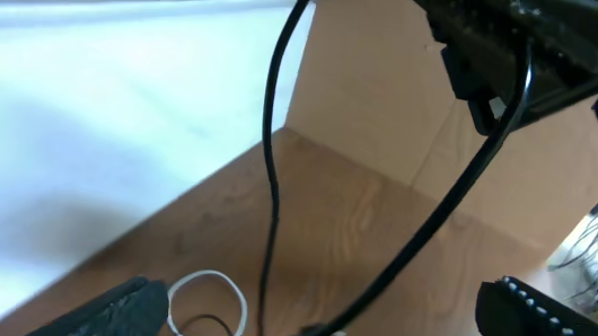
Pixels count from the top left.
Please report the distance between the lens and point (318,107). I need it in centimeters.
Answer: 104
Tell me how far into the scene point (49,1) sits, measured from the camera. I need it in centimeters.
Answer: 38
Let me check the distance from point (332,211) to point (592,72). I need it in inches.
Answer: 29
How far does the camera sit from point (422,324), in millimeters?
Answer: 634
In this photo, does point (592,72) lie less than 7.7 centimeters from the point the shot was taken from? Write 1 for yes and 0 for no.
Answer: 0
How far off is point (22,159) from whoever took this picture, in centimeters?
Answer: 41
